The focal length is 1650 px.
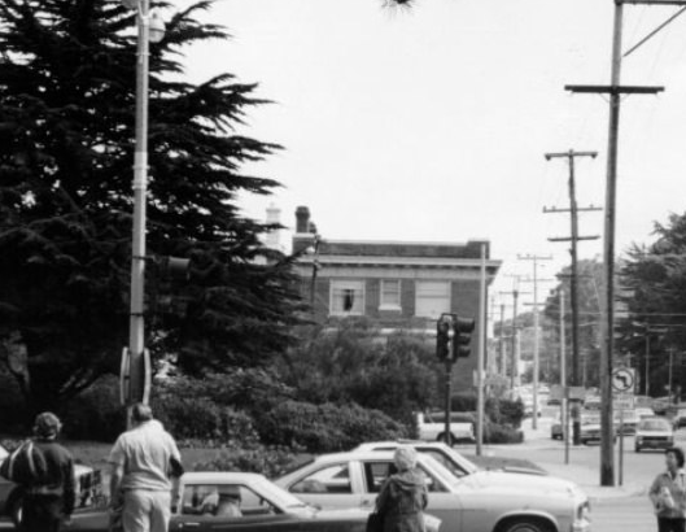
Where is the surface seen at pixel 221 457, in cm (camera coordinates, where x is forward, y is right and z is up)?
(3672, -268, -421)

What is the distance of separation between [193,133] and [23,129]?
5.92 m

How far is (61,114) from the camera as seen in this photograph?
34.0m

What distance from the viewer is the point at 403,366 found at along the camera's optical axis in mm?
52835

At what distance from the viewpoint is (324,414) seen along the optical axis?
45372 mm

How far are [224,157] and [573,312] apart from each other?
118 feet

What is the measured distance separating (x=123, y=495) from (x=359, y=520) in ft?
12.0

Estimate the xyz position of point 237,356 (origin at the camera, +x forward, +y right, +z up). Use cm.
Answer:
(4046, -255, -219)

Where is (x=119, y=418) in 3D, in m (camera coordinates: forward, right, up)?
(41.36, -5.52, -3.77)

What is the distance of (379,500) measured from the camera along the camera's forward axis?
16.5 metres

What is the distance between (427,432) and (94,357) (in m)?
23.3

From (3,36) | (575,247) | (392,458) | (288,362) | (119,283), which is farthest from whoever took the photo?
(575,247)

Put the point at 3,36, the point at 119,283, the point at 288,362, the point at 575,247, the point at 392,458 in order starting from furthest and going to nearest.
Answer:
the point at 575,247
the point at 288,362
the point at 119,283
the point at 3,36
the point at 392,458

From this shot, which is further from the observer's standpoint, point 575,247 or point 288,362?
point 575,247

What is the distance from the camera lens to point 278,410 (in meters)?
44.1

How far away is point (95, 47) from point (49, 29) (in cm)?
110

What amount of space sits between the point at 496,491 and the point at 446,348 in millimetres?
15928

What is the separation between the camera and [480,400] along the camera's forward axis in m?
50.4

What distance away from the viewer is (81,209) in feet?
116

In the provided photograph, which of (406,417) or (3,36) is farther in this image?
(406,417)

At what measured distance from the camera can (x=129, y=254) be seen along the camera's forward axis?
36.1 meters

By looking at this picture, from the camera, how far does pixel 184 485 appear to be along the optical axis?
18.0m

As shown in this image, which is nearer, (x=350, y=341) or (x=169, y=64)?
(x=169, y=64)
